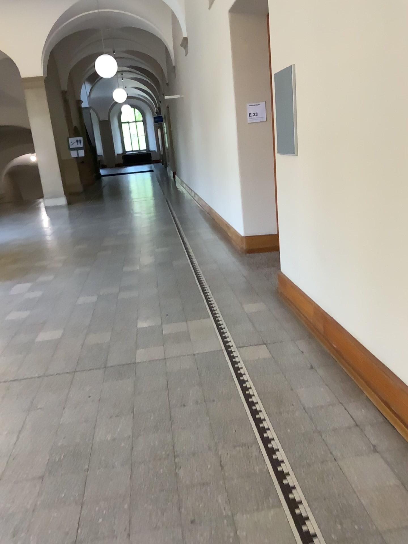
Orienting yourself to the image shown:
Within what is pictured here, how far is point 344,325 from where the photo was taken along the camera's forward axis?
2.74 metres

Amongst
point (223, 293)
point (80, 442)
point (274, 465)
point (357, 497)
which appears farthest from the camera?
point (223, 293)

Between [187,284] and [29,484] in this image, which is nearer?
[29,484]

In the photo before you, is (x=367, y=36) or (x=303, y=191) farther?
(x=303, y=191)

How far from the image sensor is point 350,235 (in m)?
2.48

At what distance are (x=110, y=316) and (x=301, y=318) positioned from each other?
5.34ft

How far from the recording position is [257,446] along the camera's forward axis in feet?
6.95

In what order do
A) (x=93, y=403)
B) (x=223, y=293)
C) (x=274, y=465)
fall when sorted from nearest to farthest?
(x=274, y=465), (x=93, y=403), (x=223, y=293)

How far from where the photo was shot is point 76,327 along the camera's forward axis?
375 centimetres

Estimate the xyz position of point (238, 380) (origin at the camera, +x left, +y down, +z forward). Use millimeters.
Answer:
(-209, 685, 2713)

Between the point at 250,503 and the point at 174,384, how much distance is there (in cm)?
103

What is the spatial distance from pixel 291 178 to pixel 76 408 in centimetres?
217

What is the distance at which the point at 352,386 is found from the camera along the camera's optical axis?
2.54 meters

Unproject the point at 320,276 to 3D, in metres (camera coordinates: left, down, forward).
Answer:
(-0.79, 0.07, 3.03)

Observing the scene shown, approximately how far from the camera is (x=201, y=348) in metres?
3.18

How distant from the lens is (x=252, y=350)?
307cm

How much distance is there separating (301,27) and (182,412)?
2.43 m

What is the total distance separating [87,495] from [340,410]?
1288 mm

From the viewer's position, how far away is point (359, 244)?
2.40 metres

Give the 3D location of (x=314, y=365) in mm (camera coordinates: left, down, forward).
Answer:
(-691, 617, 2807)

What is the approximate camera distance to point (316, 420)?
2.27 meters

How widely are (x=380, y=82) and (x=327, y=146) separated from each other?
0.66 meters
